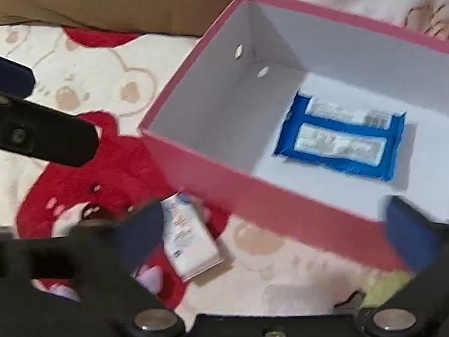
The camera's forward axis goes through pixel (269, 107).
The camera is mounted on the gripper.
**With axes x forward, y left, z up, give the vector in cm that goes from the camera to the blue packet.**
(40.2, -7.9, -3.0)

